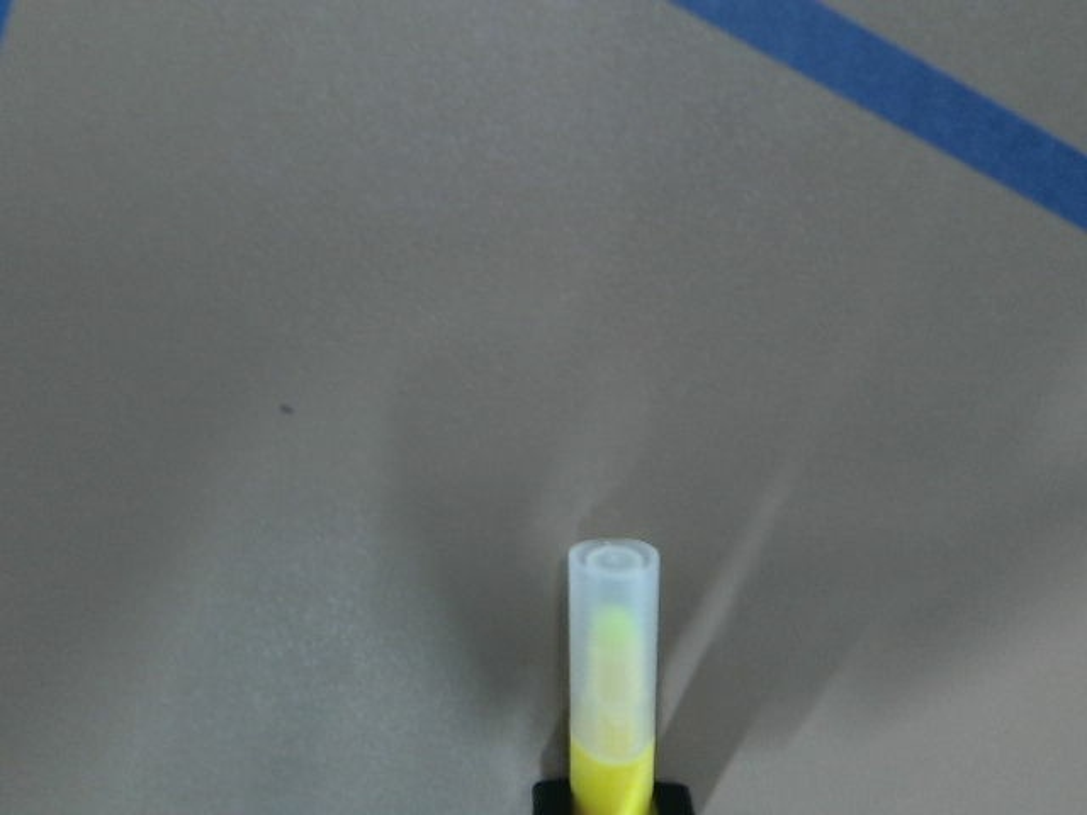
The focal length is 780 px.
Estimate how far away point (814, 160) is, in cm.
13.6
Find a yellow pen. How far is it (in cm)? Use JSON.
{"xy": [613, 573], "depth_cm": 14.0}
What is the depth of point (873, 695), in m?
0.160
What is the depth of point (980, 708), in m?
0.162
